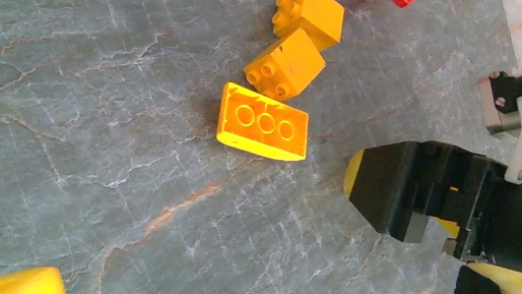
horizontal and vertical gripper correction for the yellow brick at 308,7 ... Right 34 millimeters, then up 33 millimeters
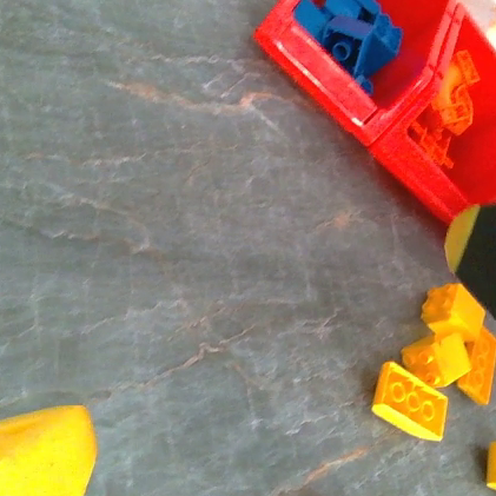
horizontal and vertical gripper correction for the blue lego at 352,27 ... Right 26 millimeters, then up 75 millimeters
